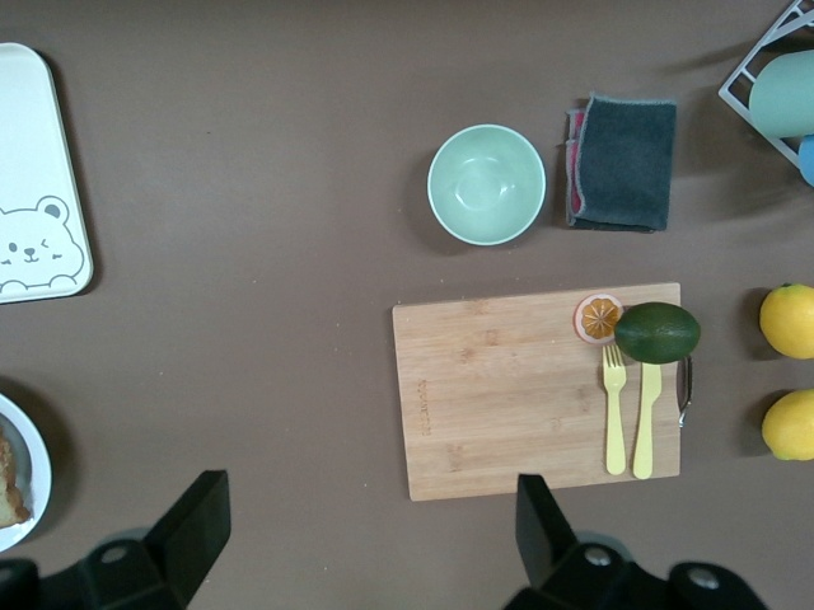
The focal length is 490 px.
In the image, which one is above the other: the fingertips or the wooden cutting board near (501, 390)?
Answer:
In the image, the wooden cutting board near (501, 390) is above the fingertips.
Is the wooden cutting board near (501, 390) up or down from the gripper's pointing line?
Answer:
Shift down.
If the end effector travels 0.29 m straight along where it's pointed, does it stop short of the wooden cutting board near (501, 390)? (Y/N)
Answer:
Y.
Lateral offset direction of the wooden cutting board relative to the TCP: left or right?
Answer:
Right for the wooden cutting board.
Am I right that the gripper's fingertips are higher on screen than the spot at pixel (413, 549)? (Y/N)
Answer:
Y.
